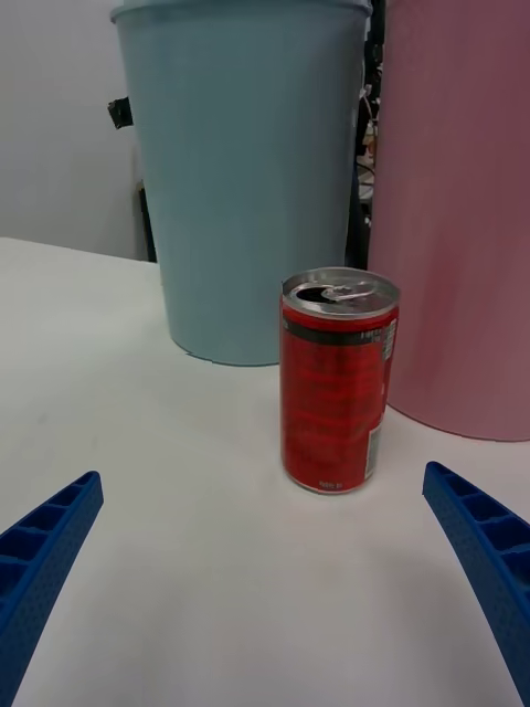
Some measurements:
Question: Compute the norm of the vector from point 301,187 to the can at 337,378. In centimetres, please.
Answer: Around 14.1 centimetres.

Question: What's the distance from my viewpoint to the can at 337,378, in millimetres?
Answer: Around 181 millimetres.

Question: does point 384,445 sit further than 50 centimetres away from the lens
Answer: No.

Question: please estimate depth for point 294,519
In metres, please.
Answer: Around 0.209 metres.

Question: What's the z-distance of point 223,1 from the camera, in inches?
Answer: Around 8.2 inches.

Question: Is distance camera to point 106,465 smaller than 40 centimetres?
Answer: Yes.

